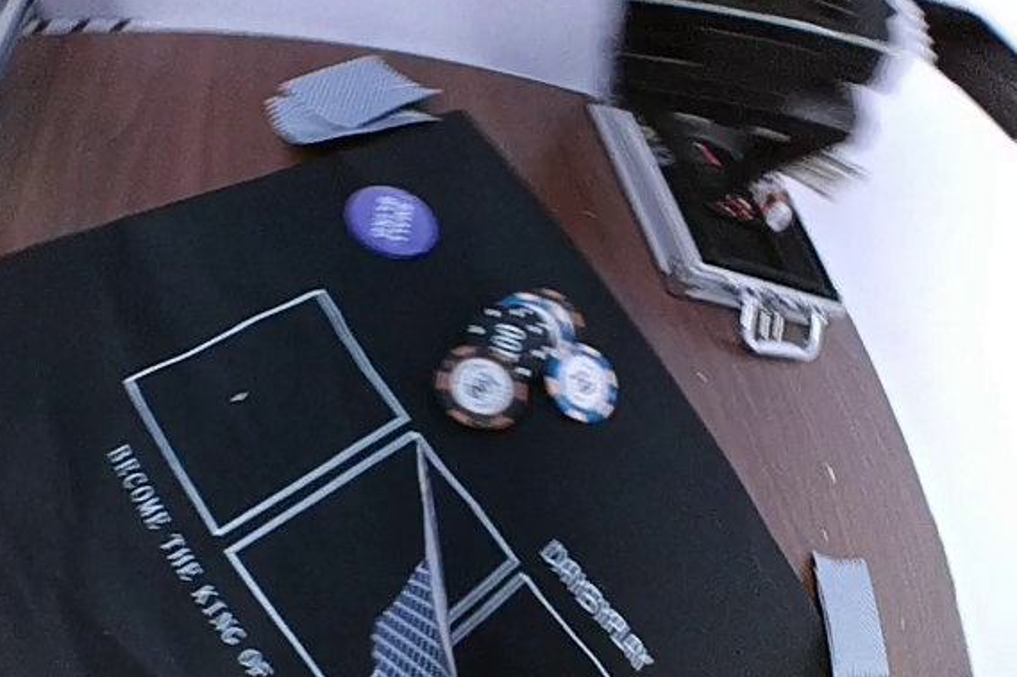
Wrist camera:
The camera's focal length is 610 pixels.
What's the purple disc near (392, 222)'s width? Use a full sentence.
Answer:
To fit around the purple disc near (392, 222), the fingers should spread 0.050 m.
What's the camera depth reading for the purple disc near (392, 222)? Use a full sentence.
Answer:
Seen from the camera, the purple disc near (392, 222) lies at a depth of 0.296 m.
